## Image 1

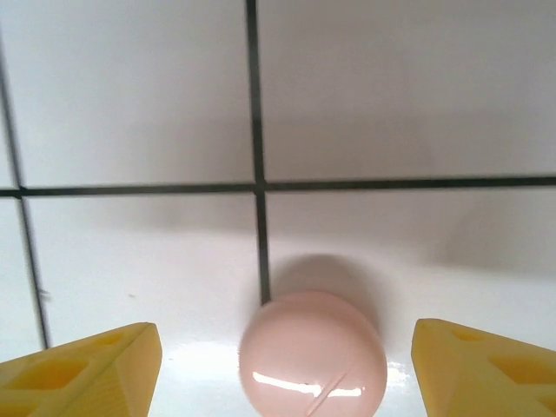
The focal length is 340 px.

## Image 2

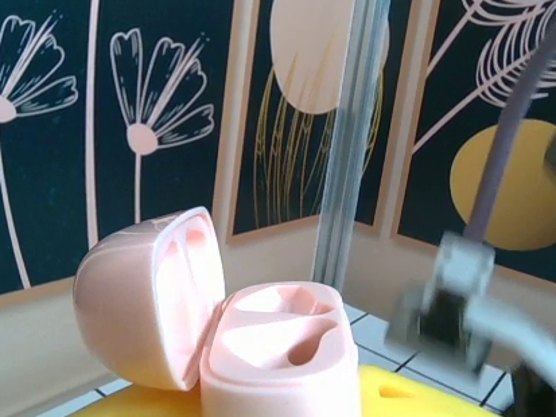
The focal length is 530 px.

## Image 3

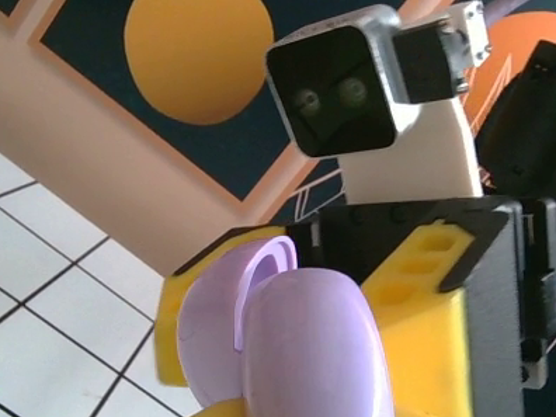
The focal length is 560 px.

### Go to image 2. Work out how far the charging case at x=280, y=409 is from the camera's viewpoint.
about 2.3 in

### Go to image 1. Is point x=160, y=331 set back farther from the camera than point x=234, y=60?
yes

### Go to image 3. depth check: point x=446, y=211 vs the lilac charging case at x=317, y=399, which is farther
point x=446, y=211

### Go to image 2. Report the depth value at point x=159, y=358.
about 2.7 in

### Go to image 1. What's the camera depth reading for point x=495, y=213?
about 4.2 in

